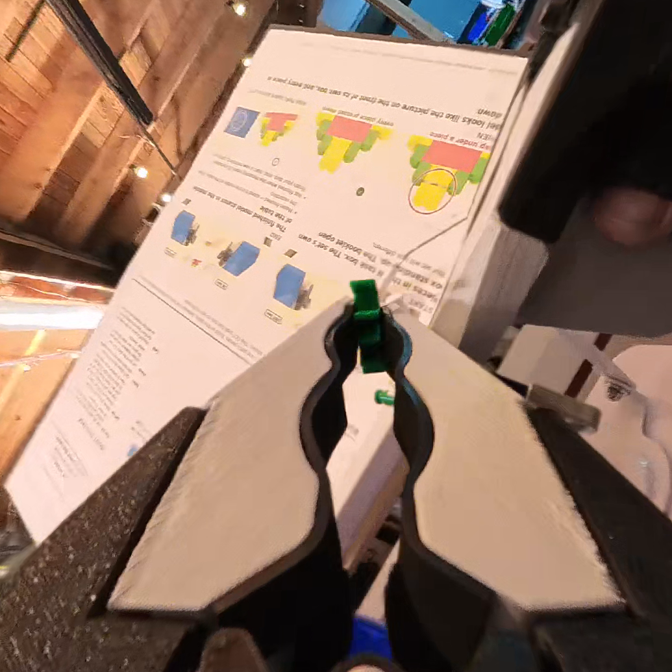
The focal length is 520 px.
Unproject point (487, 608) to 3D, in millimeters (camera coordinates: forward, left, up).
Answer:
(62, -19, -34)

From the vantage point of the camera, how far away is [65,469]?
408 mm

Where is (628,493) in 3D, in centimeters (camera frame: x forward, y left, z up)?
(7.3, -4.4, -2.4)

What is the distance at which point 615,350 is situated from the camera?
1.361ft

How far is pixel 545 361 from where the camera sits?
1.671ft

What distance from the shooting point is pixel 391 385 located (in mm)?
277

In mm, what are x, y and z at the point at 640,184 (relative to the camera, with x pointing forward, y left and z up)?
(100, -61, 30)

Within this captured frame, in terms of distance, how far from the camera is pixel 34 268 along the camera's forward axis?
4.165 meters

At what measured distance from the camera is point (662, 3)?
0.088 metres

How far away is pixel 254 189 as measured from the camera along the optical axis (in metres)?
0.394

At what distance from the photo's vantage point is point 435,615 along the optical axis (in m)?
0.069

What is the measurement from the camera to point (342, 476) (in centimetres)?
27.1
